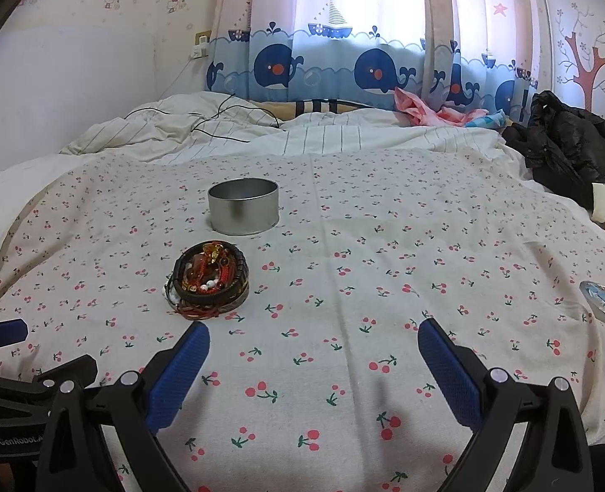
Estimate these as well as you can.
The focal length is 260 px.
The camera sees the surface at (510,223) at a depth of 12.3 in.
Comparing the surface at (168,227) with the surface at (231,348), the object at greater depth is the surface at (168,227).
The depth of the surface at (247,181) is 15.3 in.
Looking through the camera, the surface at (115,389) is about 2.2 in away.
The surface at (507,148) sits 25.7 in from the camera.
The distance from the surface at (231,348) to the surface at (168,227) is 9.7 in.
